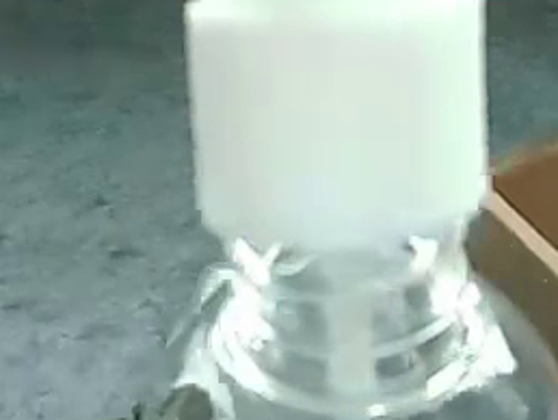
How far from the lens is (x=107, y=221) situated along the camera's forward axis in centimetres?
30.5

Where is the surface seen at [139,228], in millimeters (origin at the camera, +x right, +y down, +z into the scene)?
(-43, 6, 302)

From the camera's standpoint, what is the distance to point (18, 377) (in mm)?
260

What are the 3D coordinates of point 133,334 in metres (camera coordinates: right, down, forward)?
(-0.040, 0.034, 0.268)

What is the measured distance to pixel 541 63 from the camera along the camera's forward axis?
355mm

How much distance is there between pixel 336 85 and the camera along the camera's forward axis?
0.233 feet

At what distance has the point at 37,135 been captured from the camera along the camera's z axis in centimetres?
34.2

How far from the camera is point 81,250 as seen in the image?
0.30 meters

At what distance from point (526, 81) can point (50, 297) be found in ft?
0.60

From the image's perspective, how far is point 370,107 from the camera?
0.07 metres

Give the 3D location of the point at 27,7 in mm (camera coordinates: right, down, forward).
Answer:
(-104, -84, 411)

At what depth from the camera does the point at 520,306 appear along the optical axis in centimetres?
23.9

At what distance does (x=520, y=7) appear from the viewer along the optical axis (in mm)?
386
